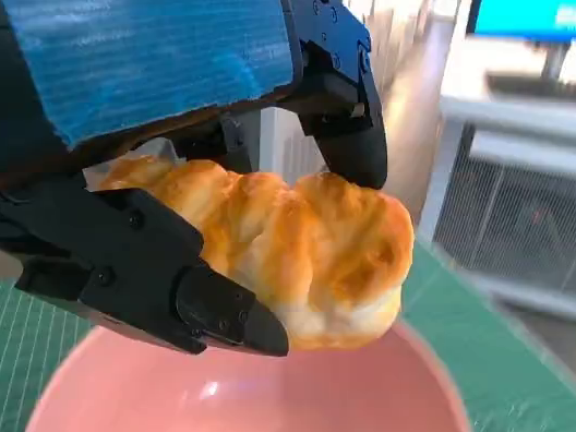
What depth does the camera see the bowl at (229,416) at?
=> approx. 27.9 cm
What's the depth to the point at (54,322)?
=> approx. 36.7 cm
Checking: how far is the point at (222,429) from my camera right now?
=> approx. 27.4 cm
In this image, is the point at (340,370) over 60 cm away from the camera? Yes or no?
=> no
